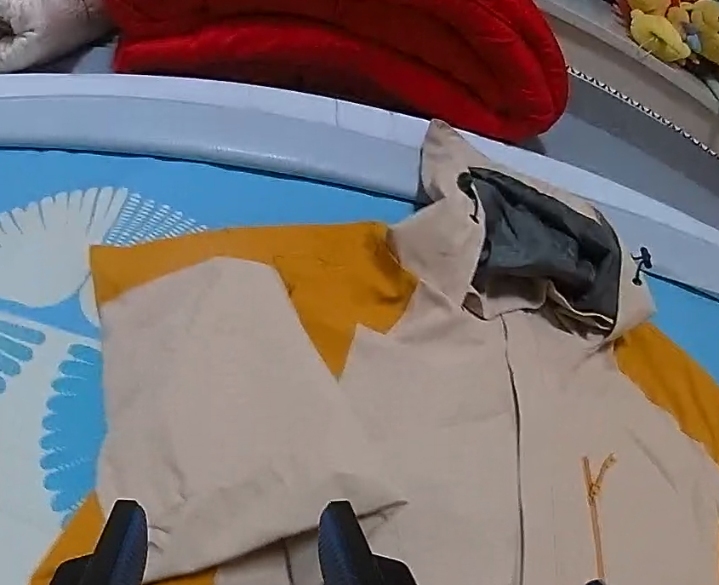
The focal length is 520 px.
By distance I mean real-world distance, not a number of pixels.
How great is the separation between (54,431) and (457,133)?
1.701 feet

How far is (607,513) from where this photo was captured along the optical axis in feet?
1.141

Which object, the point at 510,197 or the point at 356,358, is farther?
the point at 510,197

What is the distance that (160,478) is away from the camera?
244 millimetres

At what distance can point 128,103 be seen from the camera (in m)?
0.475

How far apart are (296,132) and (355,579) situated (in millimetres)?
482

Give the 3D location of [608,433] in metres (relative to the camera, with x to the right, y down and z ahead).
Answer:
(0.216, 0.105, 0.397)

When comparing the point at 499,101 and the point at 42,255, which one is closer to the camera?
the point at 42,255

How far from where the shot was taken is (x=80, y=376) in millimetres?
305

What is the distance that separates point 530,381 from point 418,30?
0.386 meters

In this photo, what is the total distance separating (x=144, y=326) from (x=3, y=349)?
114 mm

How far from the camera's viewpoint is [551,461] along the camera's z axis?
35.6 centimetres

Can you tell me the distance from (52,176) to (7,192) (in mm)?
46

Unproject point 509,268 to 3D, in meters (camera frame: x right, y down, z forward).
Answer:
(0.119, -0.021, 0.407)

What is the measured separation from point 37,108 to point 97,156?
95 millimetres

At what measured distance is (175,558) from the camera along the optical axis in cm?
22.3

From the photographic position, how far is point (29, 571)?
215 millimetres

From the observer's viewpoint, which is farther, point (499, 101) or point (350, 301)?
point (499, 101)

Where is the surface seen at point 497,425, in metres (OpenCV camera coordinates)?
(0.101, 0.089, 0.357)

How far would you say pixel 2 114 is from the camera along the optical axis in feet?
1.434

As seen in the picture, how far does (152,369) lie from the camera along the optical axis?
278mm

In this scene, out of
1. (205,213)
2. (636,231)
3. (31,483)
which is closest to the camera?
(31,483)

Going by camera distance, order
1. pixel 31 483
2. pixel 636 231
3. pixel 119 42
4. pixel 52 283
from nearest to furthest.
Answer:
pixel 31 483 → pixel 52 283 → pixel 119 42 → pixel 636 231
